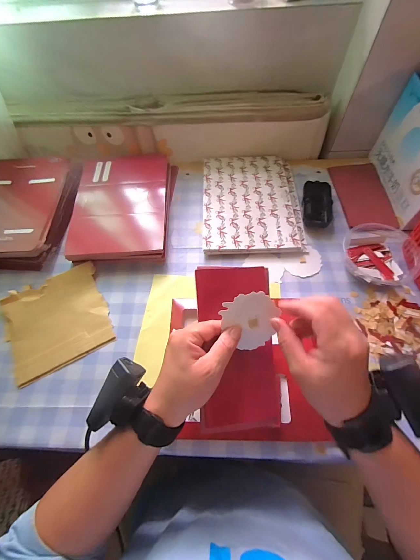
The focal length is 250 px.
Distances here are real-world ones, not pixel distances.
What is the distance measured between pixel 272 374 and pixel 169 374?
0.125m

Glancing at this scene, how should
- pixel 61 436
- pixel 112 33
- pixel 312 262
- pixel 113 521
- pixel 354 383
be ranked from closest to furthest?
pixel 354 383 < pixel 113 521 < pixel 61 436 < pixel 312 262 < pixel 112 33

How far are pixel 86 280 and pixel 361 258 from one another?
470mm

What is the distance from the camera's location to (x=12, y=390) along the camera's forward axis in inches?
13.60

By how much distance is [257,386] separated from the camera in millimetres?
287

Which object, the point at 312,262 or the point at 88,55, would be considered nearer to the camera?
the point at 312,262

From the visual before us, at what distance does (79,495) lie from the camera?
0.231 m

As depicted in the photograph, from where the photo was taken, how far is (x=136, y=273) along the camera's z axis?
1.457 feet

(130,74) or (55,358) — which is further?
(130,74)

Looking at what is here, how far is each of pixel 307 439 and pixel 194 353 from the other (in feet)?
0.650

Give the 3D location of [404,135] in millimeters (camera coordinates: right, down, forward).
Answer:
(351, -259, 463)

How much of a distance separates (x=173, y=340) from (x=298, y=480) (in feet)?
1.448

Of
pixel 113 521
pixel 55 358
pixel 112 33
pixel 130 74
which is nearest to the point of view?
pixel 113 521

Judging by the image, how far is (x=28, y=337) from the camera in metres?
0.385

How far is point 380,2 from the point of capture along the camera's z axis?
399mm

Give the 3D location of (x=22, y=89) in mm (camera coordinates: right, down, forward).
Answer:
(-388, -394, 516)

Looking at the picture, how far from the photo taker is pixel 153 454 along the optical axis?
26.2 cm

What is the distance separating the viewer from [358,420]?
0.227 metres

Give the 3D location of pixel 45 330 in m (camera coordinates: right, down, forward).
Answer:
(-0.261, 0.081, 0.390)

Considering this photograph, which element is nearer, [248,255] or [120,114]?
[248,255]

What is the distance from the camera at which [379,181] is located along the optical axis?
533 millimetres

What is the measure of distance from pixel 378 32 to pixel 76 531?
2.487 feet

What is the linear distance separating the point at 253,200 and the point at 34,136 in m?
0.513
